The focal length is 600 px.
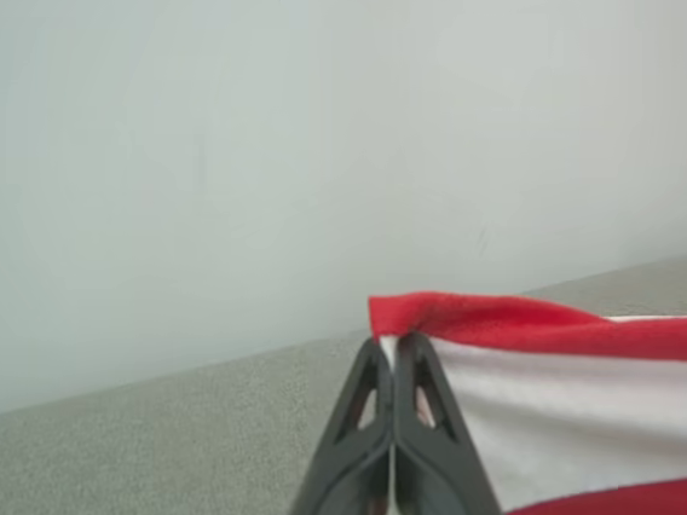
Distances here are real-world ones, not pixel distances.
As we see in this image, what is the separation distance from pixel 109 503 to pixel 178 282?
270 mm

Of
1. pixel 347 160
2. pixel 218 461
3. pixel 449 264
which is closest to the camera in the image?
pixel 218 461

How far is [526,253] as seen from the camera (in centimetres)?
63.0

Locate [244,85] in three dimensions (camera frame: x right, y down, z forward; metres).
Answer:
(-0.082, -0.142, 0.501)

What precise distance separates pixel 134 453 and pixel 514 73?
1.534 feet

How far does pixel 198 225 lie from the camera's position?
0.522 metres

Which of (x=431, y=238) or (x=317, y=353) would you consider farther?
(x=431, y=238)

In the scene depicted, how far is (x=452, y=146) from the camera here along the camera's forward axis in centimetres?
57.1

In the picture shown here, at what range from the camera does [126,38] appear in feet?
1.534

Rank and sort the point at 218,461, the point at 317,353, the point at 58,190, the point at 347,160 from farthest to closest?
the point at 347,160, the point at 58,190, the point at 317,353, the point at 218,461

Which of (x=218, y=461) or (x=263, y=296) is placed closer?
(x=218, y=461)

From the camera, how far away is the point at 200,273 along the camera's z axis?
534 mm

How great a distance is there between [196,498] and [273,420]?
0.216 feet

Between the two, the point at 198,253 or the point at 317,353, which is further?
the point at 198,253

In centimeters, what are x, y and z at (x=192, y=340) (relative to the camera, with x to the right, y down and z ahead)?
(-13.9, 7.6, 54.9)

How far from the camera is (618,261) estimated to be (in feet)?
2.196

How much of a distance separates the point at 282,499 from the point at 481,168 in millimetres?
411

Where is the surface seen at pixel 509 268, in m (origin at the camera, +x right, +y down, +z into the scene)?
(0.178, 0.012, 0.630)

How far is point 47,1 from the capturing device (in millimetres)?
447

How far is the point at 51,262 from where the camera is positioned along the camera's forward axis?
49.7 cm

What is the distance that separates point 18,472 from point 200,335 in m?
0.245

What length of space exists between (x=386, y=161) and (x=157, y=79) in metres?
0.206

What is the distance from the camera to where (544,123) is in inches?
23.31
